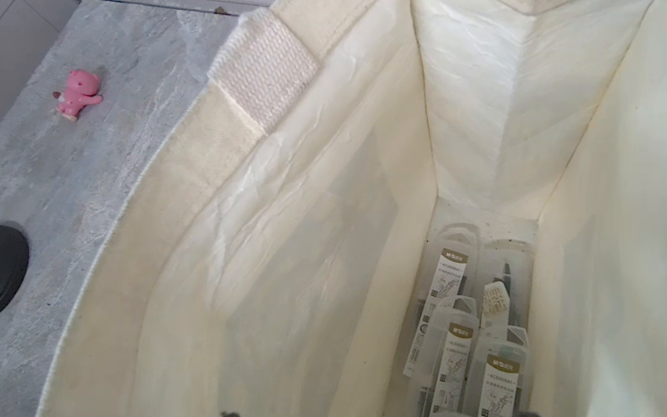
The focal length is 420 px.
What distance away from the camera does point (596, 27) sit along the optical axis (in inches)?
7.16

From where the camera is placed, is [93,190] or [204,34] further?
[204,34]

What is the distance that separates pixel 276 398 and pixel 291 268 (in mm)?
80

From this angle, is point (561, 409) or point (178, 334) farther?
point (561, 409)

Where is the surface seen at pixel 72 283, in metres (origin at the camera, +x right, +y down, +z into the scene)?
(-0.297, 0.079, 0.530)

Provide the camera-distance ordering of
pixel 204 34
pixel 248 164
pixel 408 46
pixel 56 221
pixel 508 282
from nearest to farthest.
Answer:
pixel 248 164 → pixel 408 46 → pixel 508 282 → pixel 56 221 → pixel 204 34

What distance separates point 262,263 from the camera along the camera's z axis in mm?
227

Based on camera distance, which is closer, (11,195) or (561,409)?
(561,409)

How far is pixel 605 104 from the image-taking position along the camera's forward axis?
0.23 metres

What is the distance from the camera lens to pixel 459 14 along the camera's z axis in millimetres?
191

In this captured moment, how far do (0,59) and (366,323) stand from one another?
69.1 cm

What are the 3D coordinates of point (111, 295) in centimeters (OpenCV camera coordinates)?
(-7.7, 2.8, 16.0)

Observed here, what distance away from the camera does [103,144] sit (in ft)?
1.97

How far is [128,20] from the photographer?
68.3cm

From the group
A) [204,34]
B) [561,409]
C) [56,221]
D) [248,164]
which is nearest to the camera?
[248,164]

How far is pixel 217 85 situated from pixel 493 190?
230 mm

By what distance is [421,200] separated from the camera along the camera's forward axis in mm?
386

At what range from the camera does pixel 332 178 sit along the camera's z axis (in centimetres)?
23.5

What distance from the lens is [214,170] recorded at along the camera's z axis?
17.9cm

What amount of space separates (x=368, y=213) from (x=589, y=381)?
0.17 meters

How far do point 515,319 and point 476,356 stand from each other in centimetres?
4.9

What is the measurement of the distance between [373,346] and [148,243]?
0.23 m

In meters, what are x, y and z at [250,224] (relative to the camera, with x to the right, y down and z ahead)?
(-0.038, 0.007, 0.207)
